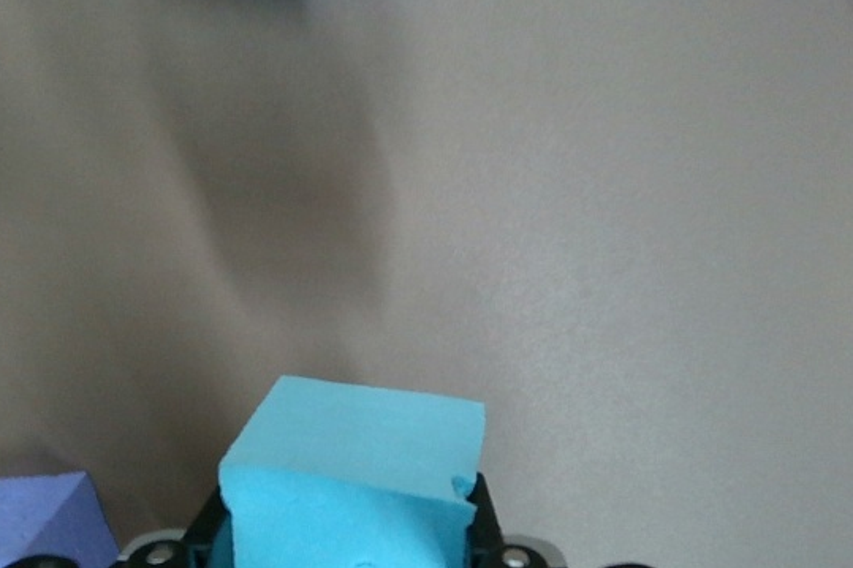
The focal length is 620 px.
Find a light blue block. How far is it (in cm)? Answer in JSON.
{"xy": [347, 481], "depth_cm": 12.9}
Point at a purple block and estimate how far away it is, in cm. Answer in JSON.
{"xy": [16, 518], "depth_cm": 30.0}
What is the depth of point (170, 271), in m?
0.285
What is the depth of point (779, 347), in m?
0.290
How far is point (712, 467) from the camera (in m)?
0.315
